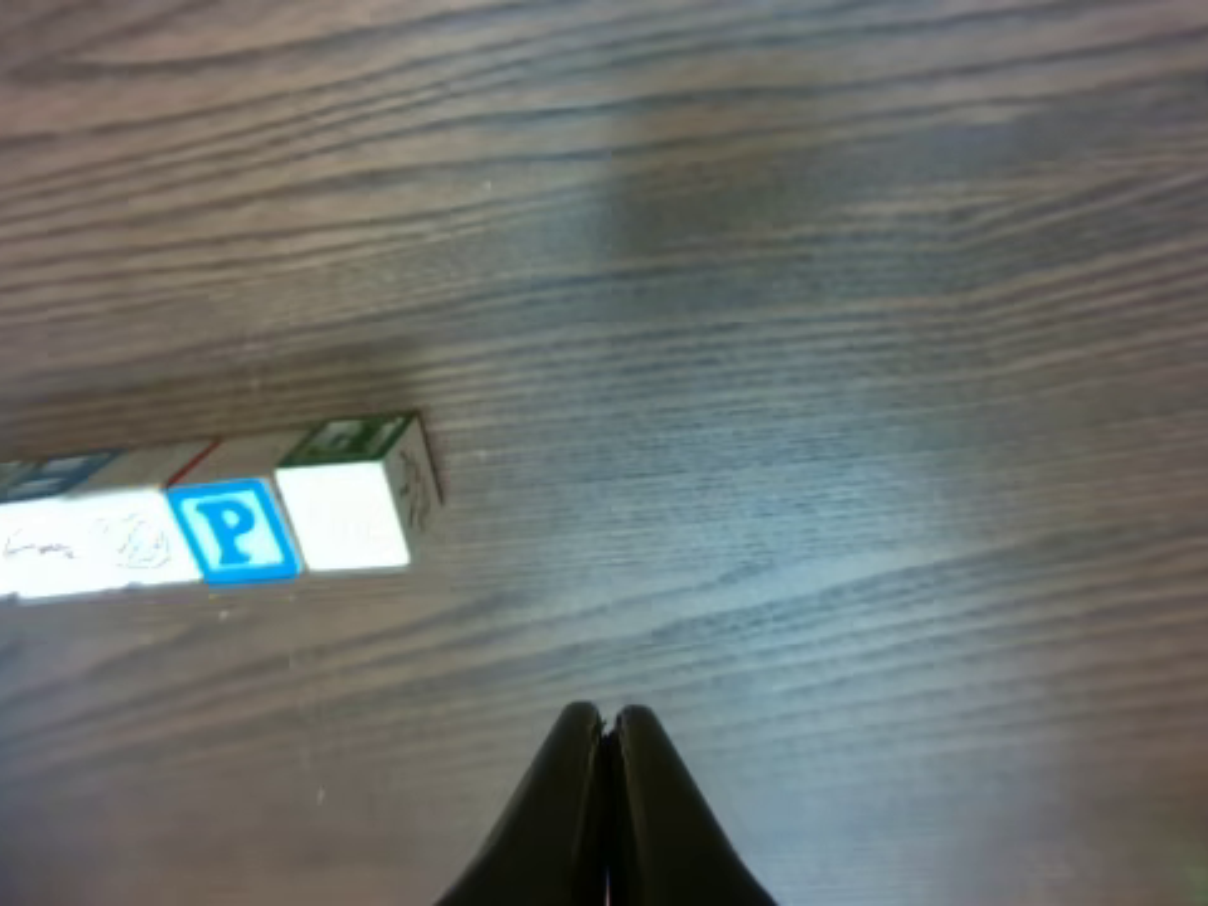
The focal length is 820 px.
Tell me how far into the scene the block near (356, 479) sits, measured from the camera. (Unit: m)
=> 0.20
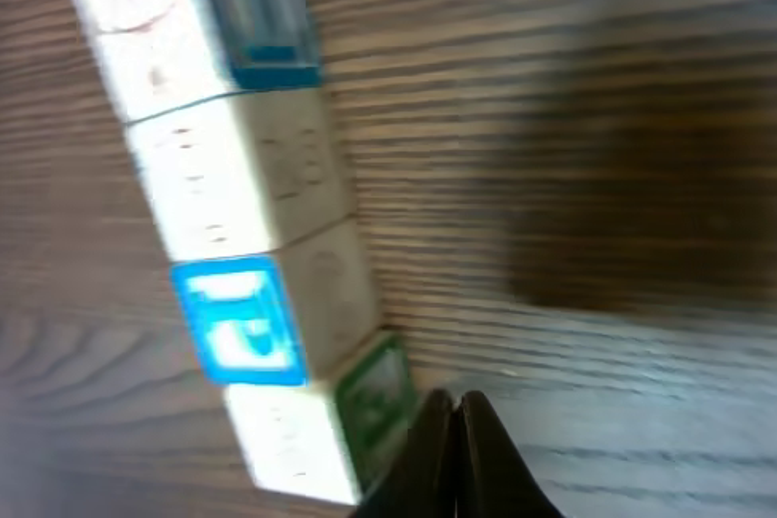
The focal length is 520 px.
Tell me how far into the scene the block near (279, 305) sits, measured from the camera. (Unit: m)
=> 0.11
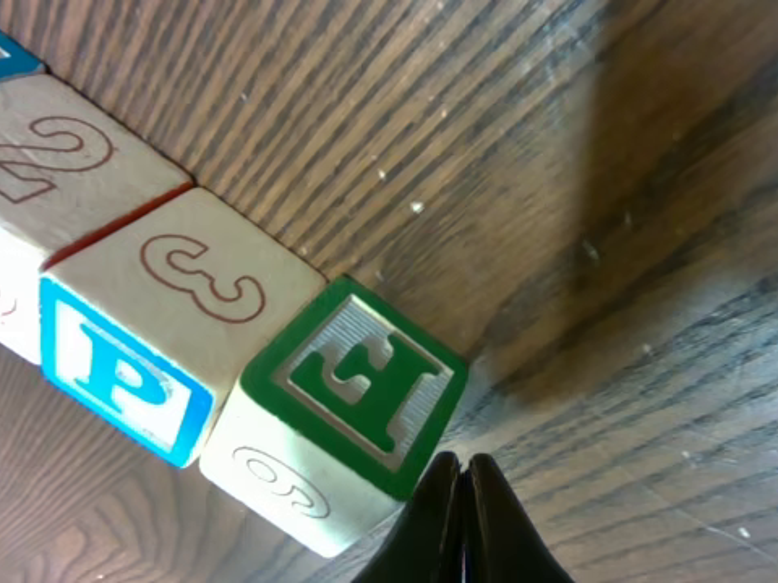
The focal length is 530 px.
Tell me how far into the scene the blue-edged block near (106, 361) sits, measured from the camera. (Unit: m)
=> 0.08
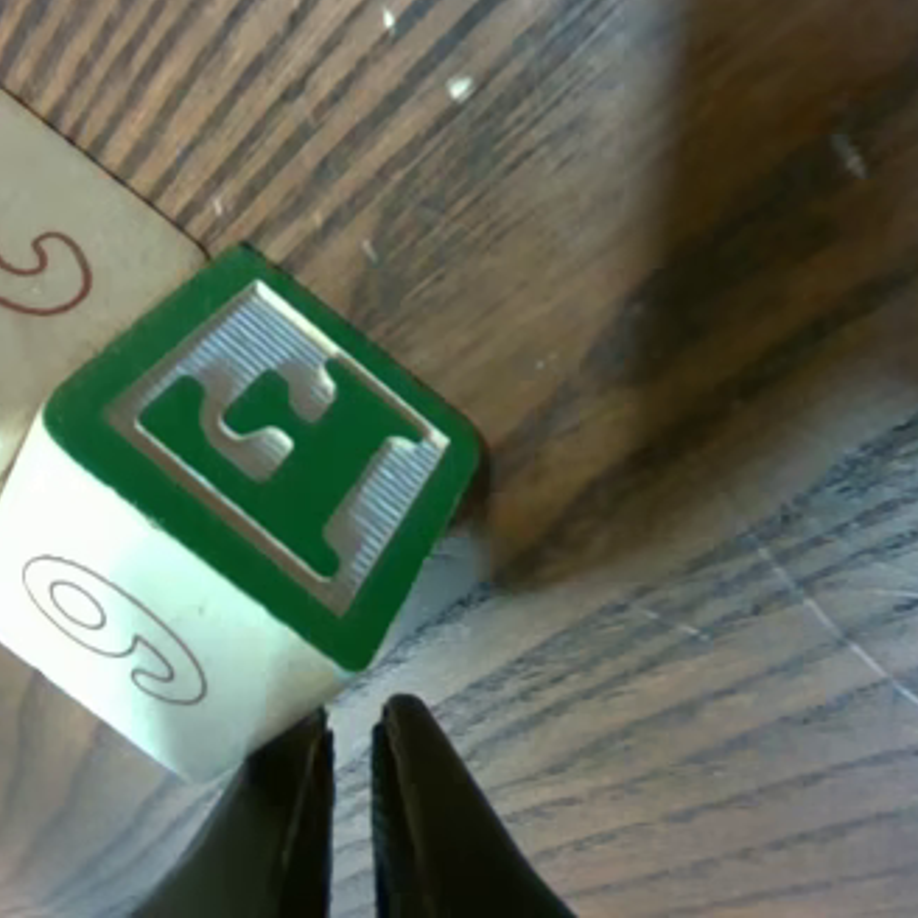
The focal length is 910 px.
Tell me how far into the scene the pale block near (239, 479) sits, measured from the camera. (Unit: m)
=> 0.07
